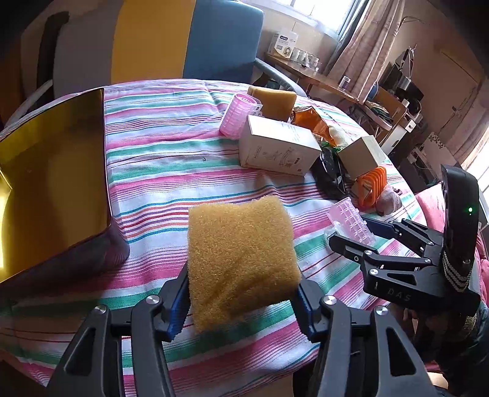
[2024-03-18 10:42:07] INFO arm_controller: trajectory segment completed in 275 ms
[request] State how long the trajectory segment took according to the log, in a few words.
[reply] 275 ms
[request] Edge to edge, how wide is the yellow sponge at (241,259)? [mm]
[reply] Roughly 56 millimeters.
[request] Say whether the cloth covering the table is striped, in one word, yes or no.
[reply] Yes
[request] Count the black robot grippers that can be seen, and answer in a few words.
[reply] Two grippers
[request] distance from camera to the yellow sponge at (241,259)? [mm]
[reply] Roughly 91 millimeters.
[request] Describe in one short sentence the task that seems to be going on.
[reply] A robot is picking up a tan, sponge-like block from a table of assorted items, perhaps to put it in the bin.
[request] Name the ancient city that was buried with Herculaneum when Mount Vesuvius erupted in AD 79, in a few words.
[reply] Pompeii
